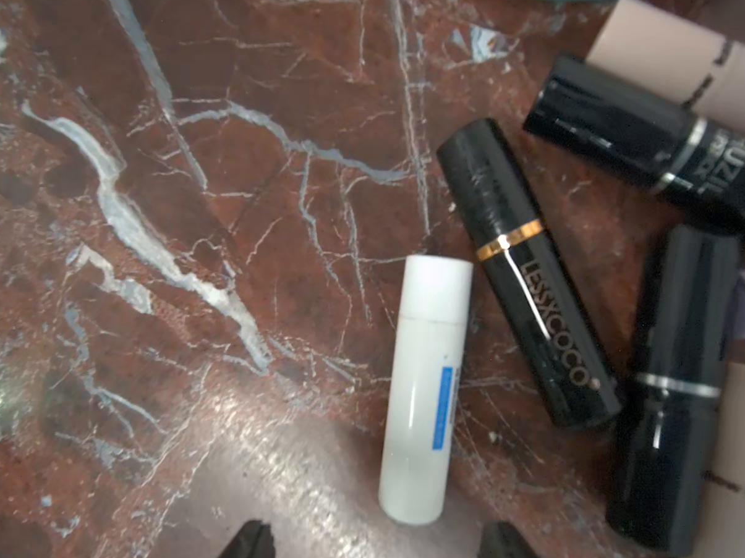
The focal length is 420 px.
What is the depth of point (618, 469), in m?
0.110
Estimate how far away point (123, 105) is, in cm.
14.5
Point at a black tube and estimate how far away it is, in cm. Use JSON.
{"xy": [518, 254], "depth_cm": 10.7}
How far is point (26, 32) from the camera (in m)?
0.151
